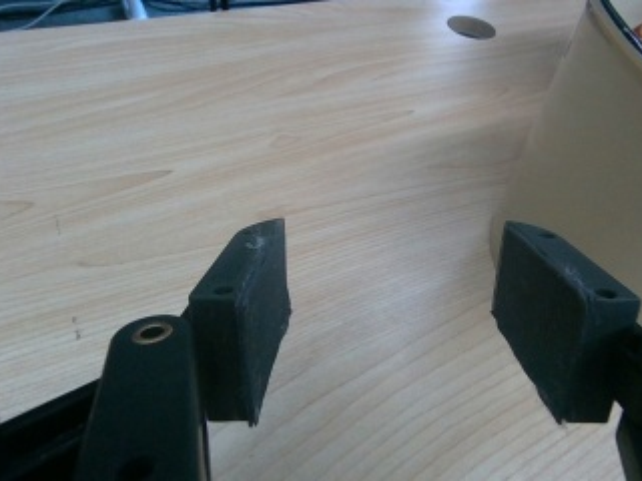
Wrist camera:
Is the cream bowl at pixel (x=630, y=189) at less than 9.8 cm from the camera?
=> Nope
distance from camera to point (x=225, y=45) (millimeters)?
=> 363 mm from the camera.
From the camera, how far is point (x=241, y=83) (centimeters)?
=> 32.8 cm, roughly.
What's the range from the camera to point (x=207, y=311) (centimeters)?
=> It's about 7.5 cm away.
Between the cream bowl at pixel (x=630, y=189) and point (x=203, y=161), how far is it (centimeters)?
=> It comes to 22.3 cm.
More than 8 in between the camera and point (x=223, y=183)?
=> Yep
